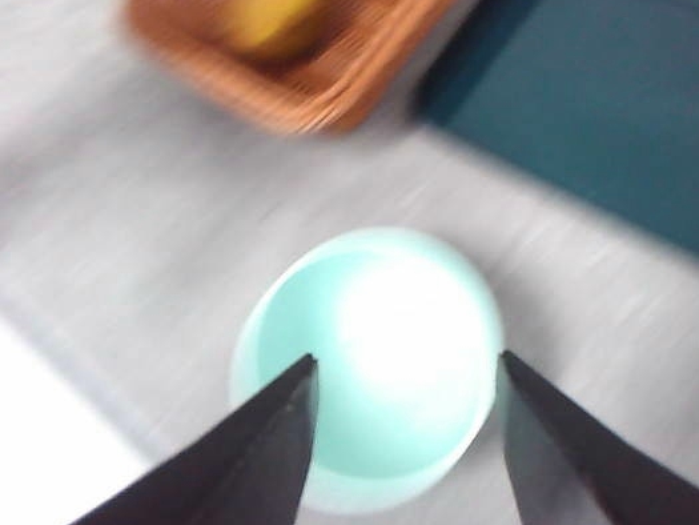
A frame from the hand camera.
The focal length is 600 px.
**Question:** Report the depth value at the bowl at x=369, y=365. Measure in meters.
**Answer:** Approximately 0.323 metres.

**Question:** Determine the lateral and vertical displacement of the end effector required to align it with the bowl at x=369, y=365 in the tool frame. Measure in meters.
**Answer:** 0.020 metres to the left, then 0.113 metres down.

